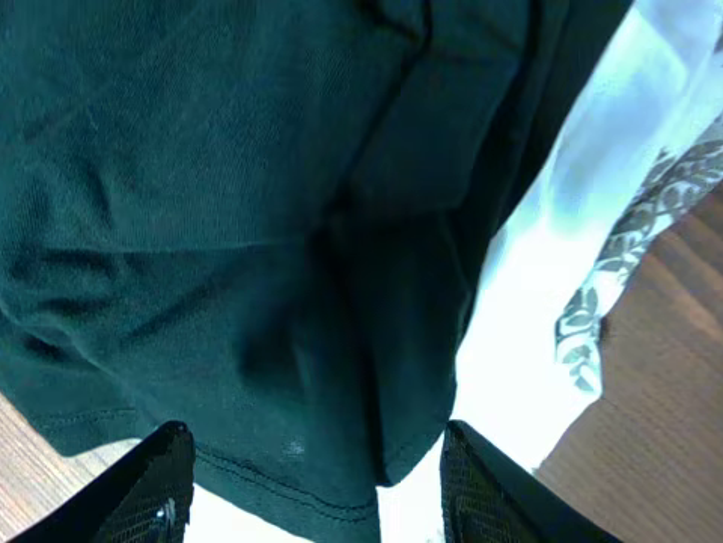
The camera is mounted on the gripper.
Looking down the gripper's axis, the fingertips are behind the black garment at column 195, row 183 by 1.9 centimeters.
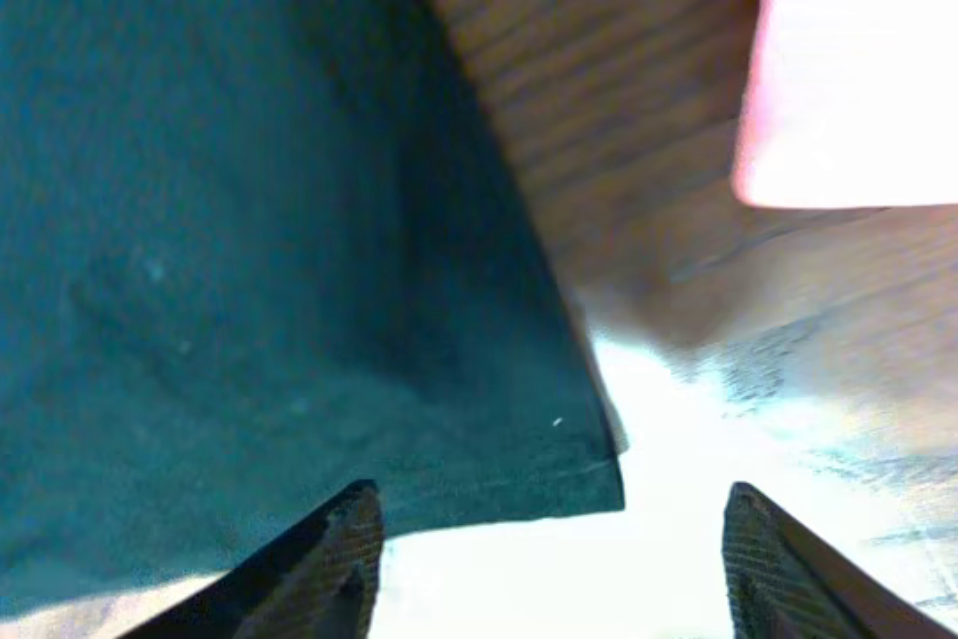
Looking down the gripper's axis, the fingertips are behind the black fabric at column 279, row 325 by 3.5 centimeters.
